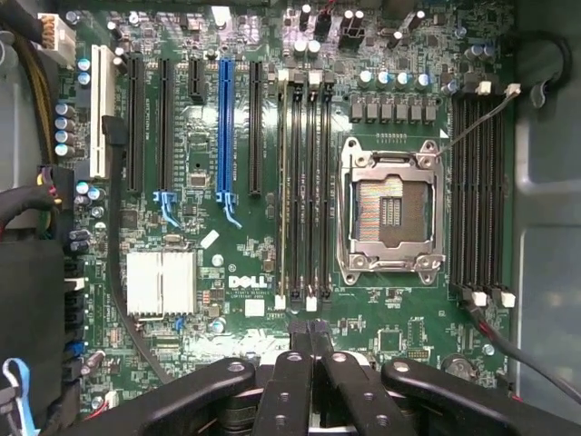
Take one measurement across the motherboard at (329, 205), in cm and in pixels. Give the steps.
Actual size ≈ 30.7 cm
Endpoints: (78, 207), (511, 204)
Size in the image = √((511 − 78)² + (207 − 204)²) = 433 px
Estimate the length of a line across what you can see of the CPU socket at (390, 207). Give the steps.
Actual size ≈ 8.4 cm
Endpoints: (390, 151), (390, 272)
Size in the image = 272 − 151 = 121 px
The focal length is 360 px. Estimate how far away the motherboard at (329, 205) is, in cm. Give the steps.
Depth = focal length × actual size / size in the image = 360 × 30.7 / 433 = 25.5 cm
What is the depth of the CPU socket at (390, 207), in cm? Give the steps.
Depth = focal length × actual size / size in the image = 360 × 8.4 / 121 = 25.0 cm
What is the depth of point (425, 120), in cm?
25.0
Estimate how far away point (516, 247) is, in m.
0.255
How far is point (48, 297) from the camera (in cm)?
20.4
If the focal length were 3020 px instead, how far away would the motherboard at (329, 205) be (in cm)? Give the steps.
Depth = focal length × actual size / size in the image = 3020 × 30.7 / 433 = 214.1 cm
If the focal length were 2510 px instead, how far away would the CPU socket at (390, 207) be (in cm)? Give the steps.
Depth = focal length × actual size / size in the image = 2510 × 8.4 / 121 = 174.2 cm
